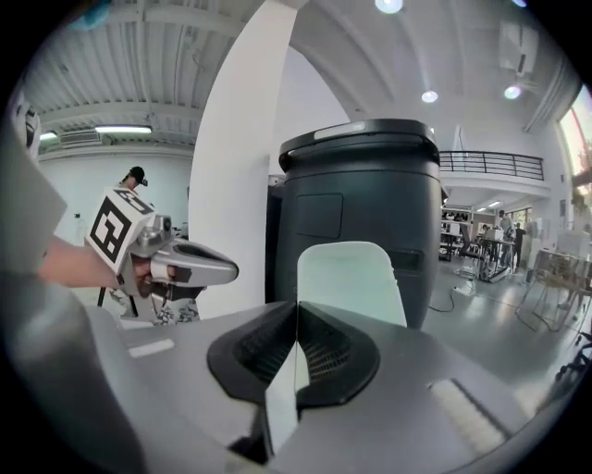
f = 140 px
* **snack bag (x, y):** can't see any snack bag
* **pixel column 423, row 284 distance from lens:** 26.3 cm
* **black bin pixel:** column 361, row 195
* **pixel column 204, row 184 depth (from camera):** 32.6 cm
